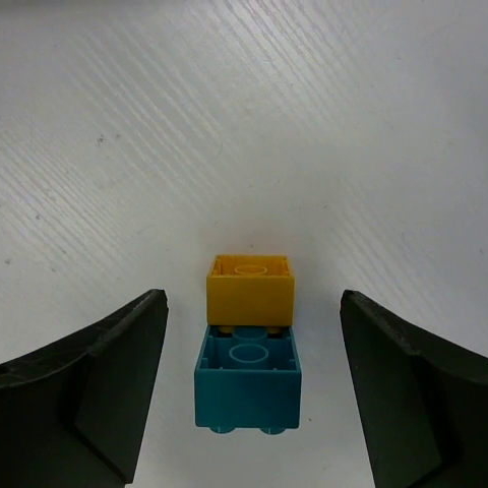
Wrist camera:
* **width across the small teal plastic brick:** 3.1 cm.
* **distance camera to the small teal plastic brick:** 11.8 cm.
